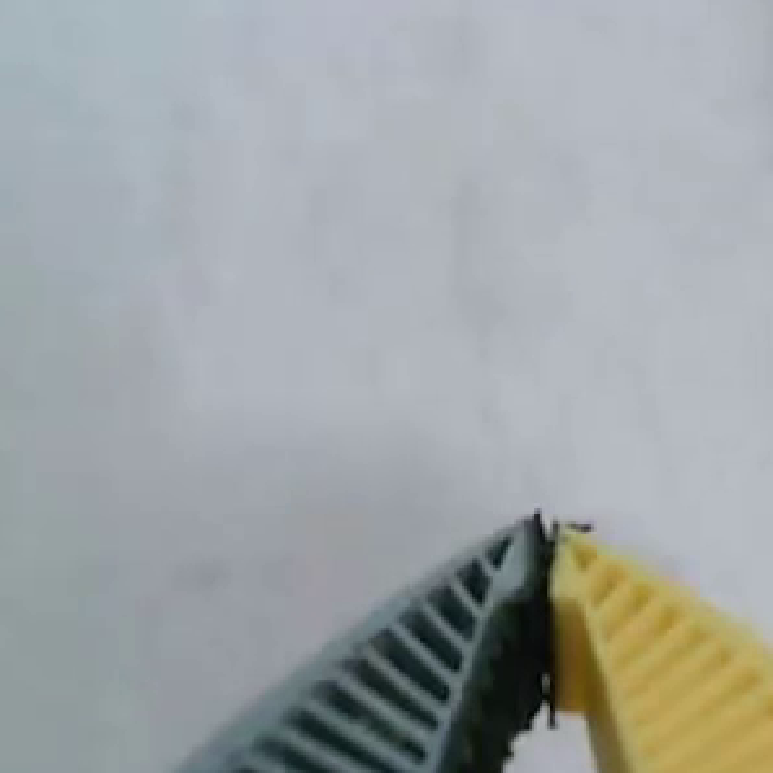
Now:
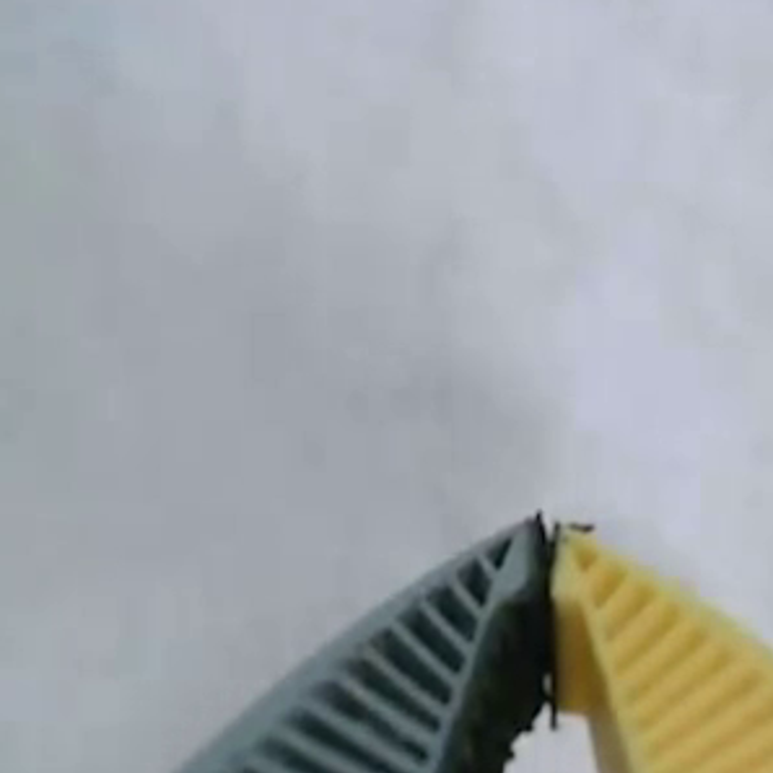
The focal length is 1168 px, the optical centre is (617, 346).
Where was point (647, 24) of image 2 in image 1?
[617, 9]
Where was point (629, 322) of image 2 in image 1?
[624, 224]
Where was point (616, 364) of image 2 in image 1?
[616, 257]
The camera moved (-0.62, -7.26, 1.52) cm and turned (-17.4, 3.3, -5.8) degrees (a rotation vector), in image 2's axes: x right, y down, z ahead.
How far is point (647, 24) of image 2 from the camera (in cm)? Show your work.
In image 1: (617, 9)
Lens distortion: small
Without the rotation = (617, 9) rotated by (17.4, -3.3, 5.8) degrees = (603, -428)
Parallax in y = -428 − 24 = -452 px
Pixels from centre = -428 − 346 = -774 px
Depth = (focal length × move down − pixels from centre × move ahead) / parallax = (1168 × (-7.26) − (-774) × 1.52) / (-452) = (-8479.68 − (-1176.48)) / (-452) = -7303.2 / (-452) = 16.2 cm
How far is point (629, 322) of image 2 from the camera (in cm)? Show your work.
In image 1: (624, 224)
Lens distortion: small
Without the rotation = (624, 224) rotated by (17.4, -3.3, 5.8) degrees = (586, -160)
Parallax in y = -160 − 322 = -482 px
Pixels from centre = -160 − 346 = -506 px
Depth = (focal length × move down − pixels from centre × move ahead) / parallax = (1168 × (-7.26) − (-506) × 1.52) / (-482) = (-8479.68 − (-769.12)) / (-482) = -7710.56 / (-482) = 16.0 cm
